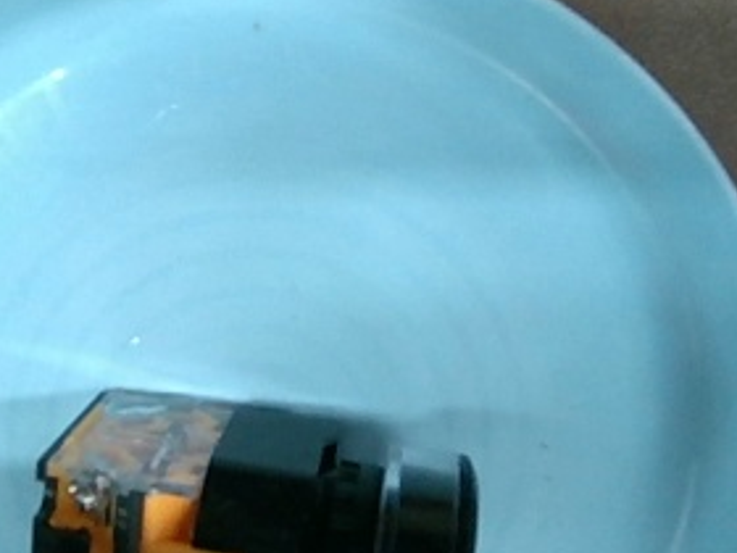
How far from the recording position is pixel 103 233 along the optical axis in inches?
6.76

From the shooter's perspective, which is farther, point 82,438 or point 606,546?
point 606,546

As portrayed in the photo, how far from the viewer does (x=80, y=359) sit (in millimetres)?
177

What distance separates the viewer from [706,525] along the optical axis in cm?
18.8

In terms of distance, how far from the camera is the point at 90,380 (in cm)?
17.8

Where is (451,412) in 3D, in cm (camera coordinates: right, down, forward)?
(1.5, 2.4, 18.5)

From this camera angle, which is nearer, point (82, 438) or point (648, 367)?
point (82, 438)

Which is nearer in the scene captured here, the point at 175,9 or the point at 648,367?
the point at 175,9

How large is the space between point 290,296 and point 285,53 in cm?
4.2

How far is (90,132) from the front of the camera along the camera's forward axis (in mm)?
167

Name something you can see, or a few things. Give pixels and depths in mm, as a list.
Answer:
- light blue plate (246, 130): 170 mm
- orange switch (246, 530): 154 mm

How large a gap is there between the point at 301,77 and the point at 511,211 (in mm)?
43

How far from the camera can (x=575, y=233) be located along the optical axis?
0.583 feet

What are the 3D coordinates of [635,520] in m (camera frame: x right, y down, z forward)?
(0.048, 0.044, 0.191)

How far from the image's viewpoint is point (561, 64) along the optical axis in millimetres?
165

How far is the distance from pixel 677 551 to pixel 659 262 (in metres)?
0.054

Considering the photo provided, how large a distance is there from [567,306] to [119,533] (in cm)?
8.5

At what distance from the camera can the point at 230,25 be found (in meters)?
0.162
